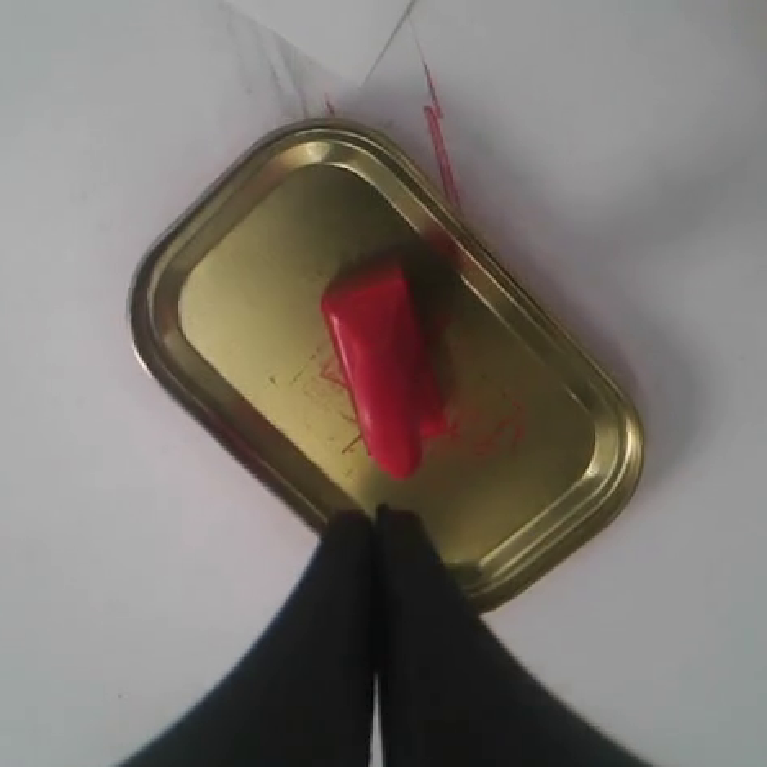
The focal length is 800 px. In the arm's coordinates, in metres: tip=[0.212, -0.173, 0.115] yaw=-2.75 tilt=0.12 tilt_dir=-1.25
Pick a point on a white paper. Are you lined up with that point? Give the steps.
White paper: pixel (344, 33)
Where the gripper would land: (366, 413)
Gap right in the image ≈ -0.006 m
Gap up in the image ≈ 0.089 m
Image right, in the arm's axes = (cos(yaw), sin(yaw)) = (cos(-2.75), sin(-2.75)) = (-0.924, -0.382)
Image up, in the arm's axes = (-sin(yaw), cos(yaw)) = (0.382, -0.924)
Move = gap right × image right + gap up × image up = -0.006 × (-0.924, -0.382) + 0.089 × (0.382, -0.924) = (0.040, -0.080) m
Target = tip + move = (0.212, -0.173) + (0.040, -0.080) = (0.252, -0.253) m
Distance to move = √(0.040² + (-0.080)²) = 0.089 m
Lined up (within 0.02 m)? 0.089 ≥ 0.02, so no
